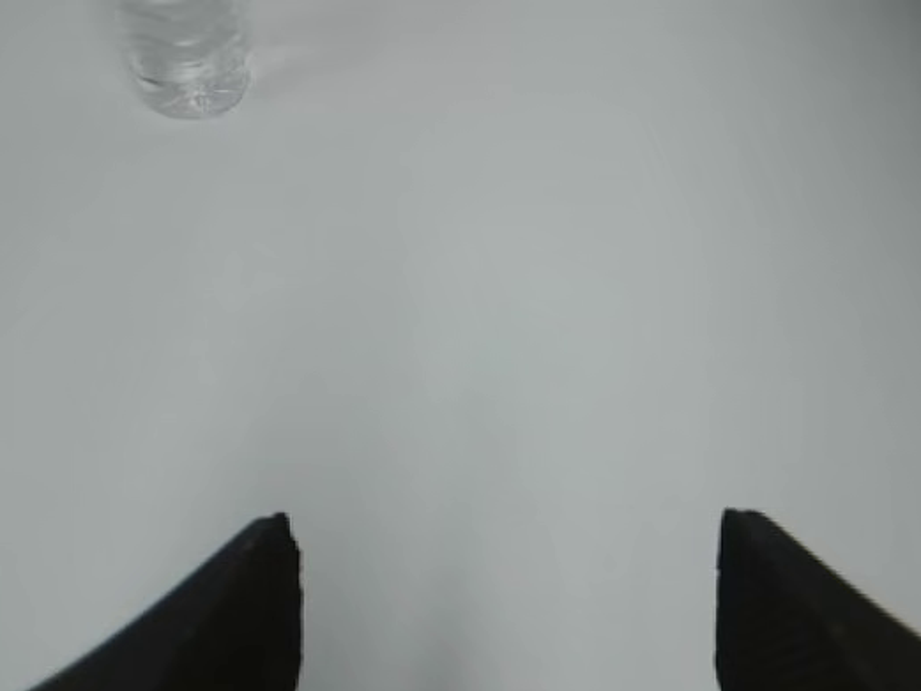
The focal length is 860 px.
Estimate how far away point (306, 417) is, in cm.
38.9
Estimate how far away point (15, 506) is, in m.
0.355
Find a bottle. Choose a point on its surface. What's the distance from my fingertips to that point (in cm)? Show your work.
Where the fingertips would meet: at (506, 573), depth: about 12.1 cm
Bottle: at (186, 45), depth: about 45.0 cm
Forward = object depth - fingertip depth = 45.0 - 12.1 = 32.9 cm
Right of the fingertips: about -16.8 cm
Down from the fingertips: about -20.4 cm
Distance = sqrt(forward^2 + right^2 + down^2) = sqrt(32.9^2 + (-16.8)^2 + (-20.4)^2) = 42.2 cm
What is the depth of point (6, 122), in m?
0.473
